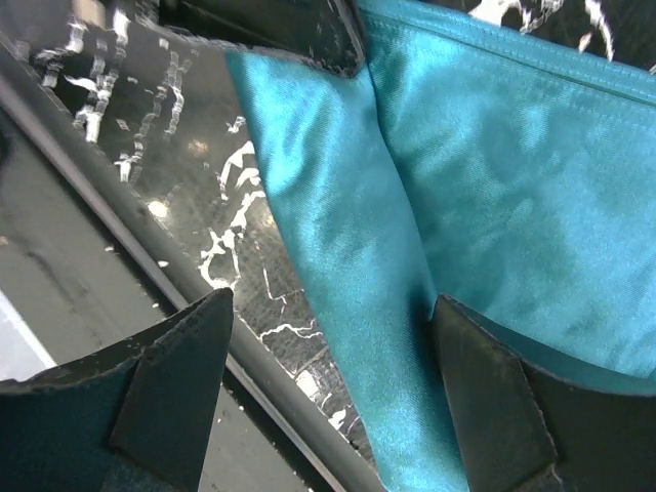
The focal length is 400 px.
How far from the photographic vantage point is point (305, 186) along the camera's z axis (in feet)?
0.509

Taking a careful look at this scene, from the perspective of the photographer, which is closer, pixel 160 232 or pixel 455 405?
pixel 455 405

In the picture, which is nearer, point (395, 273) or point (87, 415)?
point (87, 415)

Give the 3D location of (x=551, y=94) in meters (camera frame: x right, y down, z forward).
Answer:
(0.084, -0.059, 0.151)

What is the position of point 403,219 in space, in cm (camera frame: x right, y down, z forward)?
(2.8, -1.2, 15.9)

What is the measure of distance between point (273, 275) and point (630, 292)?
0.161 m

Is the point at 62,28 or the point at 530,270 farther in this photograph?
the point at 62,28

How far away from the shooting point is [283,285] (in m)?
0.215

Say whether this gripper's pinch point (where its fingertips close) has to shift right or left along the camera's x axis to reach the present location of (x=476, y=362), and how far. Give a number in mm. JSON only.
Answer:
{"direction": "right", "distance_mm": 39}

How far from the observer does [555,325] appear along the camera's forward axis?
16.7 cm

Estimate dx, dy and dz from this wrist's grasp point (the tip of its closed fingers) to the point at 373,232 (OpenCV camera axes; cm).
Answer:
(1.7, -2.6, 0.2)

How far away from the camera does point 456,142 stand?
0.550 ft

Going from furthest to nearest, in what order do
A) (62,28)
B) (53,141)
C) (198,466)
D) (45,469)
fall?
(53,141) → (62,28) → (198,466) → (45,469)

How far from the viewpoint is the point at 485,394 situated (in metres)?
0.097

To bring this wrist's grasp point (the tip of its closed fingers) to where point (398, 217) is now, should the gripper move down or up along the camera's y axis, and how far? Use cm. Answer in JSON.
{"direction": "up", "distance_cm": 3.2}

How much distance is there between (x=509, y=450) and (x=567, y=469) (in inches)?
0.75

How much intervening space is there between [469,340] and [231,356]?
175 mm

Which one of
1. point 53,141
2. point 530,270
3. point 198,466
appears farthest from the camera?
point 53,141

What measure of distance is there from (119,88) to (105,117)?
2.1 cm

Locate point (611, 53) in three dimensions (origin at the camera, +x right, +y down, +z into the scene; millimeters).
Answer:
(100, -71, 142)

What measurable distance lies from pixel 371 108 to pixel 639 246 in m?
0.118

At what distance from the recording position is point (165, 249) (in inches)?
9.88

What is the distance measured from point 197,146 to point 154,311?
0.361 feet

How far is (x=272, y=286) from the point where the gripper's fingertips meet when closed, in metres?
0.075

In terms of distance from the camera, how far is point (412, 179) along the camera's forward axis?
178 mm

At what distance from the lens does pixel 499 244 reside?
16.9 cm

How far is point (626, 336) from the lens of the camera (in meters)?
0.158
